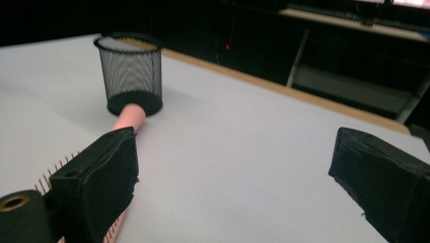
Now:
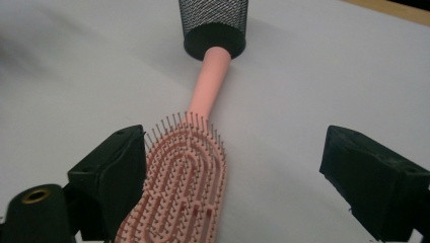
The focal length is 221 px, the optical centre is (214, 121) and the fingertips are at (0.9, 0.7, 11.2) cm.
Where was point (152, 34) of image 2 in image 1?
[78, 97]
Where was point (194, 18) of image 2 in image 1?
[115, 83]
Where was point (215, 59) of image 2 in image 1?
[130, 113]
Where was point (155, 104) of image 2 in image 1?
[67, 152]
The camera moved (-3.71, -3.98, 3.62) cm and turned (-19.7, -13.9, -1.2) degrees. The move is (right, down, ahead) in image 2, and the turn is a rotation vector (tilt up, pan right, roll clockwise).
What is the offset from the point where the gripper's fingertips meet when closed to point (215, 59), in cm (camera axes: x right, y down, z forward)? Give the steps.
In image 1: (130, 113)
Lens distortion: small
With the camera's turn undone = (130, 113) rotated by (19.7, 13.9, 1.2) degrees = (185, 34)
Parallax in x = 185 - 215 = -30 px
Pixels from centre = 185 - 214 = -29 px
Depth = (focal length * move right - pixels from centre * move ahead) / parallax = (221 * (-3.71) - (-29) * 3.62) / (-30) = (-819.91 - (-104.98)) / (-30) = -714.93 / (-30) = 23.8 cm
Right of the camera = (x - centre x) * depth / focal length = (215 - 214) * 23.8 / 221 = 0.1 cm
Down from the camera = (y - centre y) * depth / focal length = (59 - 121) * 23.8 / 221 = -6.7 cm
Offset = (right, down, depth) - fingertips = (0.1, -6.7, 23.8) - (0.9, 0.7, 11.2) = (-0.8, -7.4, 12.6) cm
Would the fingertips close on that exact spot? no
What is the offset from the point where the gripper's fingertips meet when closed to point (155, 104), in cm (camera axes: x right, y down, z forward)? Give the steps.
In image 1: (67, 152)
Lens distortion: small
With the camera's turn undone = (67, 152) rotated by (19.7, 13.9, 1.2) degrees = (134, 73)
Parallax in y = 73 - 104 = -31 px
Pixels from centre = 73 - 121 = -48 px
Depth = (focal length * move down - pixels from centre * move ahead) / parallax = (221 * (-3.98) - (-48) * 3.62) / (-31) = (-879.58 - (-173.76)) / (-31) = -705.82 / (-31) = 22.8 cm
Right of the camera = (x - centre x) * depth / focal length = (155 - 214) * 22.8 / 221 = -6.1 cm
Down from the camera = (y - centre y) * depth / focal length = (104 - 121) * 22.8 / 221 = -1.8 cm
Offset = (right, down, depth) - fingertips = (-6.1, -1.8, 22.8) - (0.9, 0.7, 11.2) = (-7.0, -2.5, 11.6) cm
Would the fingertips close on that exact spot? no
